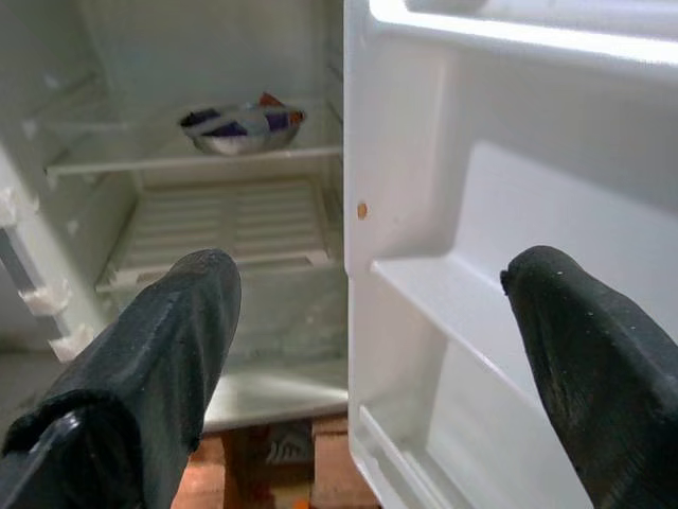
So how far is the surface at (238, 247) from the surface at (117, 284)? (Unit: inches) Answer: about 6.8 inches
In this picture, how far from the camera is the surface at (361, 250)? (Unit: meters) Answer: about 0.372 meters
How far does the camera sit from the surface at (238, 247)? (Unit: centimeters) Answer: about 62.7 centimeters
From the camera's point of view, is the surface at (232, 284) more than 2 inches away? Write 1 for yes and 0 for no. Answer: 1
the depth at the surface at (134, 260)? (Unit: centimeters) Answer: about 61.3 centimeters
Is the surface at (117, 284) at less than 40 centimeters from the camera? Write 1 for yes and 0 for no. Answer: 0
